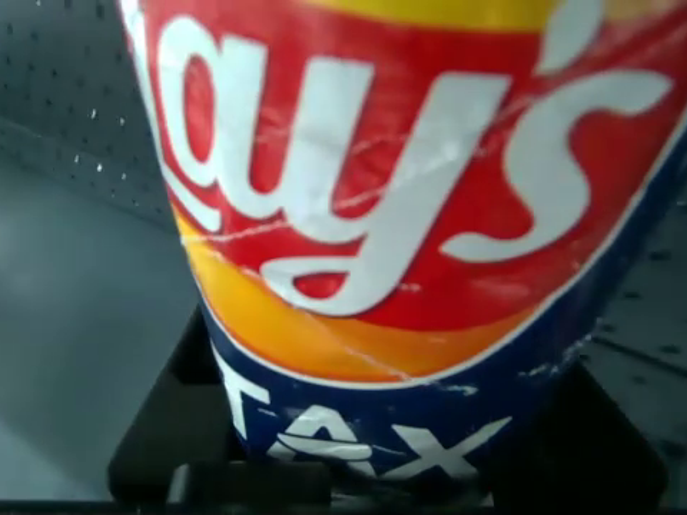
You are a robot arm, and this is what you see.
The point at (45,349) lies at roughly 12 inches from the camera.
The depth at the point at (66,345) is 12 inches.
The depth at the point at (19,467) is 10 inches.
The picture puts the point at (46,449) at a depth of 10 inches.
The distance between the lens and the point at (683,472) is 8 inches.
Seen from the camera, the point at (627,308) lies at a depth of 7 inches.
